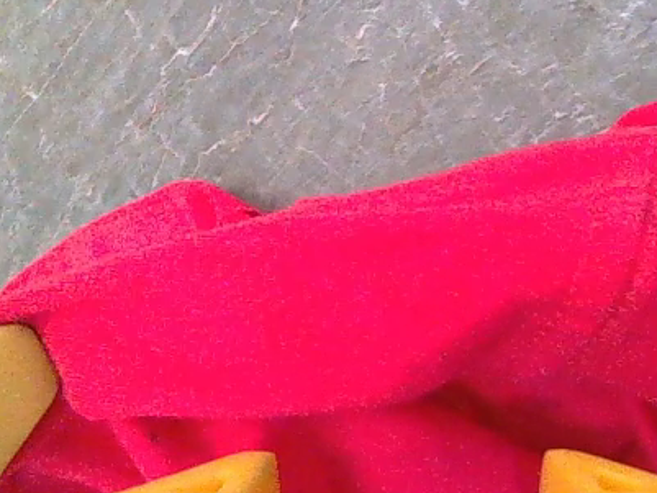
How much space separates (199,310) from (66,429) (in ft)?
0.15

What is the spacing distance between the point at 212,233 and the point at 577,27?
14.8 cm

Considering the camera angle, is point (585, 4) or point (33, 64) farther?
point (33, 64)

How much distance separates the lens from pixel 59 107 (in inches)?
15.60

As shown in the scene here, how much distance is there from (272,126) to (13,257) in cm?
22.2

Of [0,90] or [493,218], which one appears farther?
[0,90]

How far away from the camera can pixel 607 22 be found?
7.50 inches

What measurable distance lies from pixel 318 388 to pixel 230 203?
0.546 ft

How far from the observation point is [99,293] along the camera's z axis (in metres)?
0.11

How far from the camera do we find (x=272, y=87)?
11.14 inches

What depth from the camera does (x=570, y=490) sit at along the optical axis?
75 millimetres

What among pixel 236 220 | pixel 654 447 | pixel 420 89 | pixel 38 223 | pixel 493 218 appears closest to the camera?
pixel 493 218

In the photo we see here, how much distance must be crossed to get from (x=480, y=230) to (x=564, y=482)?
4.0 centimetres

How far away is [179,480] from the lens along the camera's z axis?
0.08 meters

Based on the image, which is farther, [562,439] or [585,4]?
[585,4]

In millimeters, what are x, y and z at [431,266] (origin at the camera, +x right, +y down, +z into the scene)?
(17, 3, 102)

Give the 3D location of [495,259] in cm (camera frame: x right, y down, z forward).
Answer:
(2.7, 0.2, 10.0)

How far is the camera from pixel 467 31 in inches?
8.76

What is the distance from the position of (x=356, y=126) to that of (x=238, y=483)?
0.19 meters

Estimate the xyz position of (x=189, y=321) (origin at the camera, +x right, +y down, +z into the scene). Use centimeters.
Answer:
(-2.3, 1.3, 11.0)

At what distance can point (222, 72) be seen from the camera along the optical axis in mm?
306

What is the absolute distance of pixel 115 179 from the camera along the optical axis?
0.35 meters

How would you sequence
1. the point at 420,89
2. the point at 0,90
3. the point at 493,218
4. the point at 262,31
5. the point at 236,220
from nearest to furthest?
the point at 493,218 < the point at 420,89 < the point at 236,220 < the point at 262,31 < the point at 0,90
